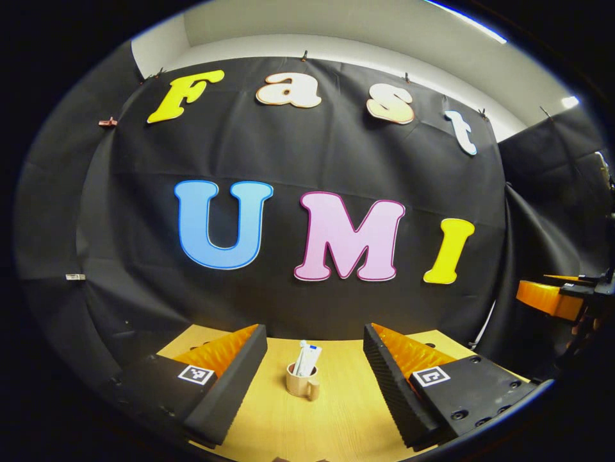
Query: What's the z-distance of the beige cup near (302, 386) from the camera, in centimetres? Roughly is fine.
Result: 38 cm
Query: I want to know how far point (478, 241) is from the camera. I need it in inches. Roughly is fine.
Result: 26 in
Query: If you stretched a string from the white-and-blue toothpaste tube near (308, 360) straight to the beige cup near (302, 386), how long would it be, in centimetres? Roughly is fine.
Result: 9 cm
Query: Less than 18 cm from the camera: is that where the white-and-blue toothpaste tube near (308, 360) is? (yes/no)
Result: no
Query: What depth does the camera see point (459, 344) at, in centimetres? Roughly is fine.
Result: 54 cm
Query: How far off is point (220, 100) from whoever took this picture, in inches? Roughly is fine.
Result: 23 in
